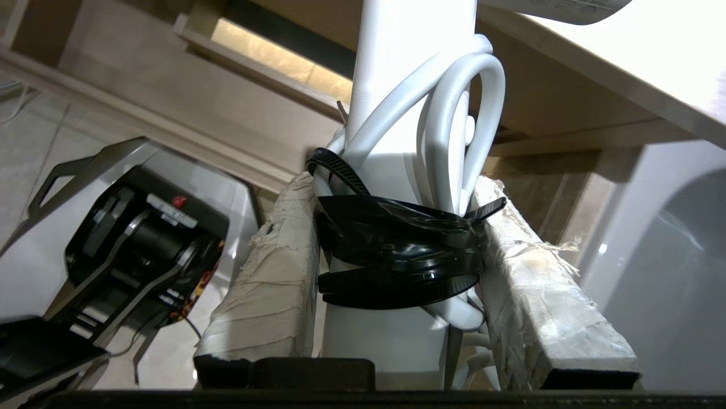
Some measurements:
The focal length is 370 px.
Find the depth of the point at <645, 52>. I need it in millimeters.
approx. 342 millimeters
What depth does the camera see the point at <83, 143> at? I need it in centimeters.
approx. 104.3 centimeters
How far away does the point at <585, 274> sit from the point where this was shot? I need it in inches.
approx. 23.6 inches
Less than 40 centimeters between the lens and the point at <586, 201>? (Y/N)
N
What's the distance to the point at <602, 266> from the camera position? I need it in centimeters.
approx. 60.1 centimeters
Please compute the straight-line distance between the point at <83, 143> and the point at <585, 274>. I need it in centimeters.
approx. 129.3 centimeters
